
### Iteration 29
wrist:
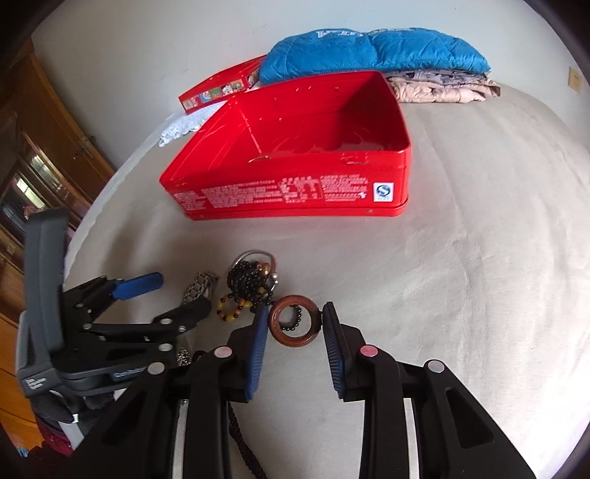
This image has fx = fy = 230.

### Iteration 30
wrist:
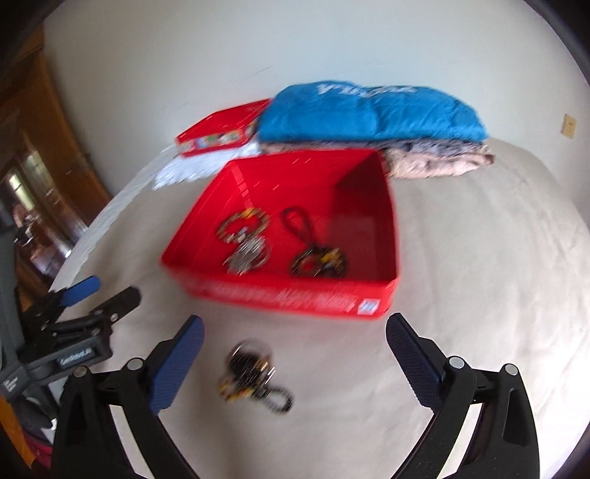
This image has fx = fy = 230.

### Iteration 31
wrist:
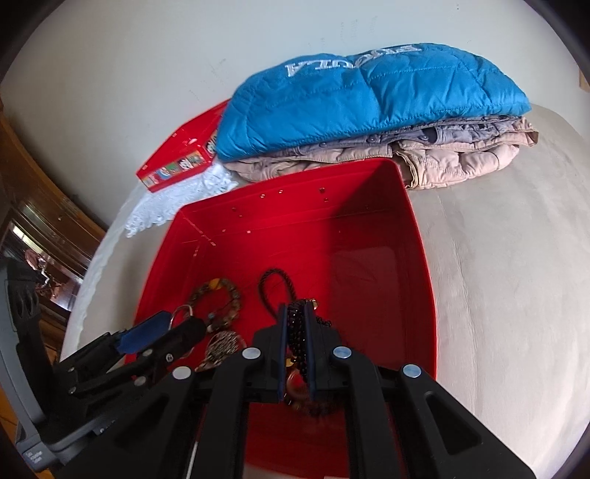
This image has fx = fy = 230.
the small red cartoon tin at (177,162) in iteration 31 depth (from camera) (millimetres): 382
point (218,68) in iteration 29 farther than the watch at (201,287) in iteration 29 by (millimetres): 382
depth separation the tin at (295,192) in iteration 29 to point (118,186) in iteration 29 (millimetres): 285
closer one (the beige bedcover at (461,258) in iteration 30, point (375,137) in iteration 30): beige bedcover at (461,258) in iteration 30
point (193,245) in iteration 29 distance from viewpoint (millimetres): 232
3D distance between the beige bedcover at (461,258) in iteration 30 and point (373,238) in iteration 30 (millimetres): 121
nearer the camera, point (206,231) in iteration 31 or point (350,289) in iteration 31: point (350,289) in iteration 31
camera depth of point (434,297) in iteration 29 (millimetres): 137
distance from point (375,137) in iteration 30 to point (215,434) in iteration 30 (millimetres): 482
